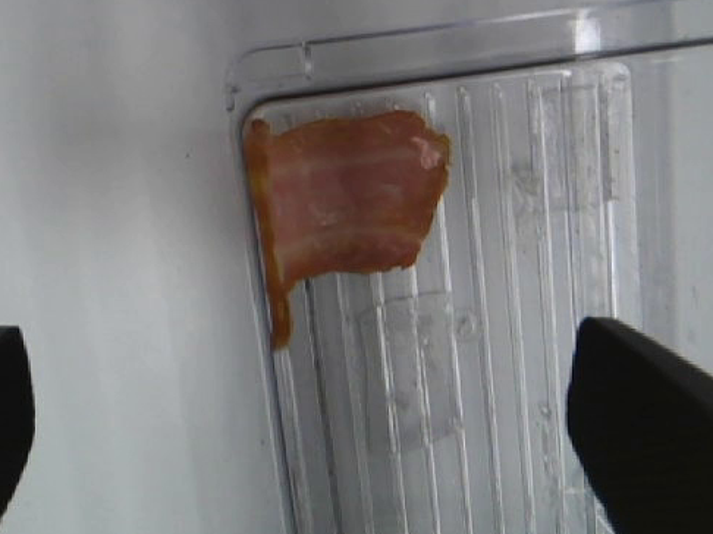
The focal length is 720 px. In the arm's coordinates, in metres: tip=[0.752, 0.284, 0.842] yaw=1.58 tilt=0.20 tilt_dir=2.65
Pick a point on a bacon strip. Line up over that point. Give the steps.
Bacon strip: at (346, 189)
Going straight down, the gripper lands at: (261, 222)
Offset right in the picture ~ 0.027 m
Offset up in the picture ~ 0.010 m
Picture right, in the arm's axes = (cos(yaw), sin(yaw)) = (cos(1.58), sin(1.58)) = (-0.009, 1.000)
Picture up, in the arm's axes = (-sin(yaw), cos(yaw)) = (-1.000, -0.009)
Move = offset right * picture right + offset up * picture up = 0.027 * (-0.009, 1.000) + 0.010 * (-1.000, -0.009) = (-0.010, 0.027) m
Target = tip + move = (0.752, 0.284) + (-0.010, 0.027) = (0.742, 0.311) m
Distance to move = sqrt((-0.010)**2 + 0.027**2) = 0.029 m
Already lined up (within 0.02 m)? 0.029 >= 0.02, so no
